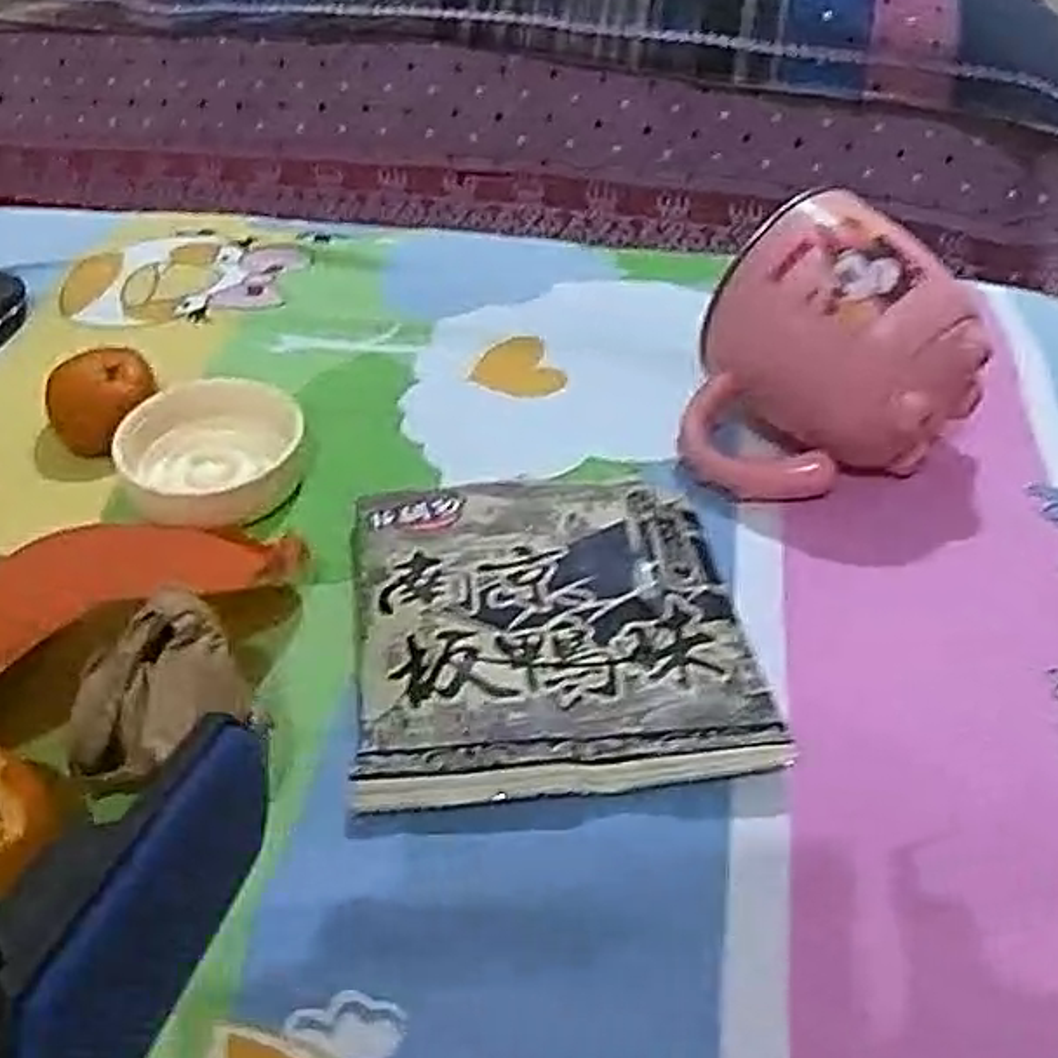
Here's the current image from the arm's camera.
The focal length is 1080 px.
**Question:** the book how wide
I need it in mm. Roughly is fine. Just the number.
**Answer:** 93

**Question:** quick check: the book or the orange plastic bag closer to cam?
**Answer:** orange plastic bag

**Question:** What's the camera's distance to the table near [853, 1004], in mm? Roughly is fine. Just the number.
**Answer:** 190

